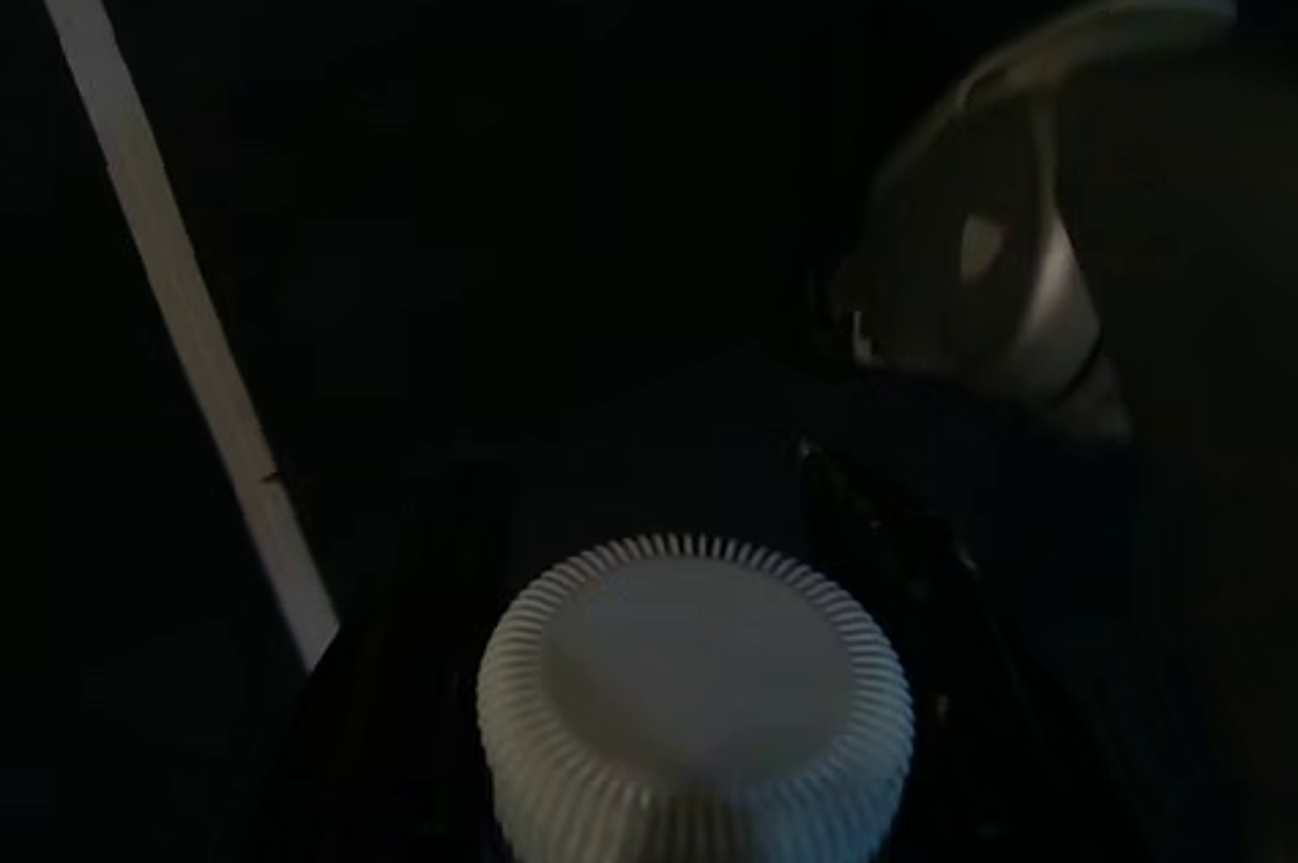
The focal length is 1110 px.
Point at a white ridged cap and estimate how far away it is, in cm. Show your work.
Location: (698, 711)
Endpoints: (487, 755), (908, 755)
Apparent size = 908 - 487 = 421 px
Real size ≈ 2.6 cm
Depth = focal length * real size / apparent size = 1110 * 2.6 / 421 = 6.9 cm
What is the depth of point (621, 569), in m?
0.08
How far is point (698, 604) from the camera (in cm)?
7.4
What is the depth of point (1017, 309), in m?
0.26
